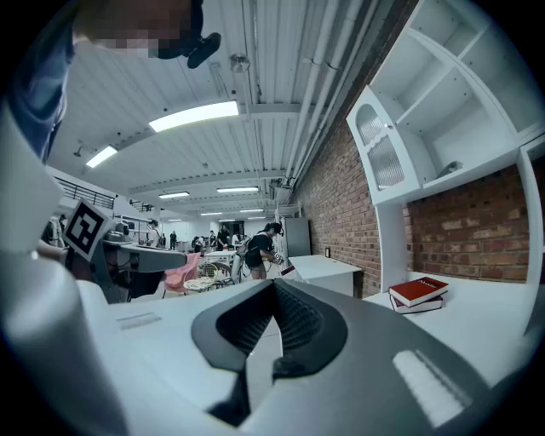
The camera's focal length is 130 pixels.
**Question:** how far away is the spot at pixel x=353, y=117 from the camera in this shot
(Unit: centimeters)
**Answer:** 62.9cm

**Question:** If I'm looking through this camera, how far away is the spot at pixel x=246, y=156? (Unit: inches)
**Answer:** 105.3in

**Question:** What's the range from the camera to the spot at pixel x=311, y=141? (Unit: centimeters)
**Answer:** 180.2cm

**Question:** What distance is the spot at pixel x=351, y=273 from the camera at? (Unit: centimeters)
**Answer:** 108.1cm

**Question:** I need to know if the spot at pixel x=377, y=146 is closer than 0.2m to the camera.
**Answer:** nope

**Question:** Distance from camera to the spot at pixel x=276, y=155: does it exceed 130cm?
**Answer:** yep

